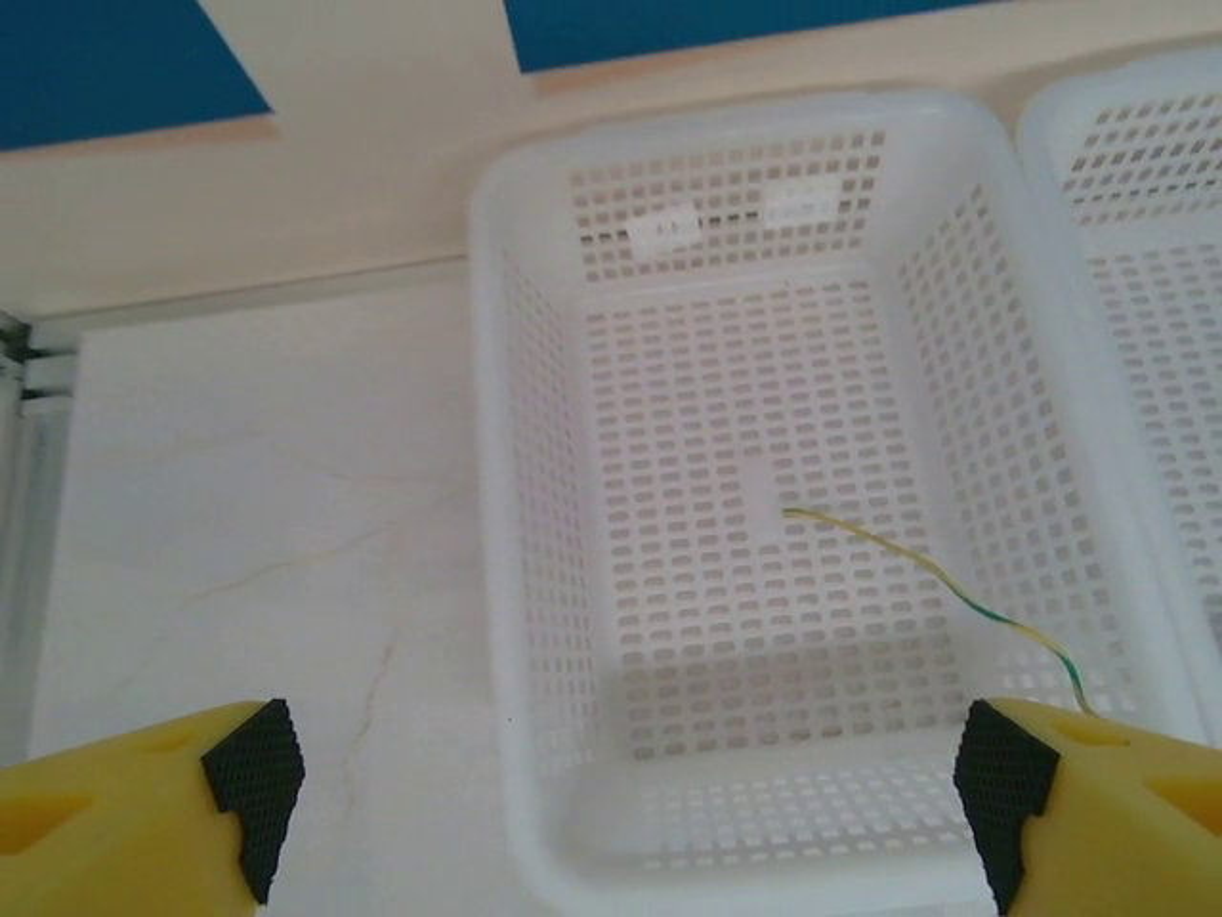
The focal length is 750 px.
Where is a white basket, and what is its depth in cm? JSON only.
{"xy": [749, 310], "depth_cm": 44.7}
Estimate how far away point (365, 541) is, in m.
0.43
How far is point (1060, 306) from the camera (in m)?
0.33
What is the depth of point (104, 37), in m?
0.32
